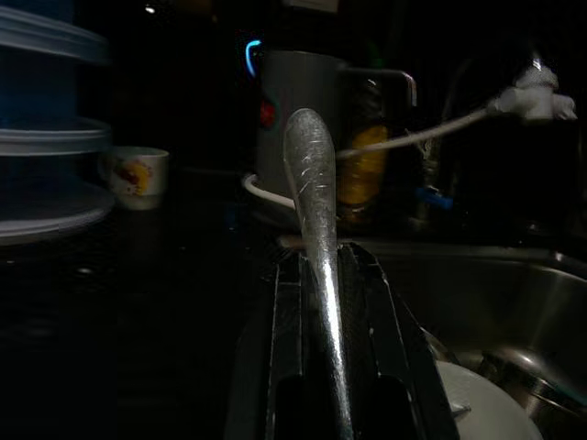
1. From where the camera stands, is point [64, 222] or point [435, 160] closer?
point [64, 222]
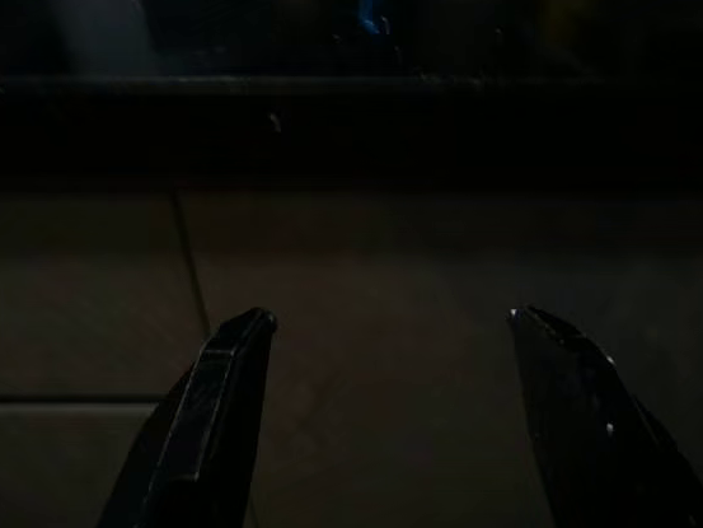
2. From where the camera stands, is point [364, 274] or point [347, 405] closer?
point [364, 274]
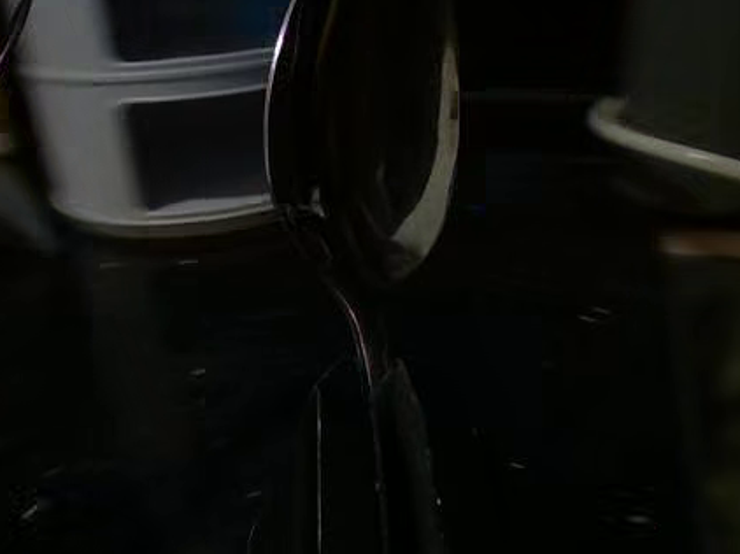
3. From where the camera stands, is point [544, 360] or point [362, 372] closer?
point [362, 372]
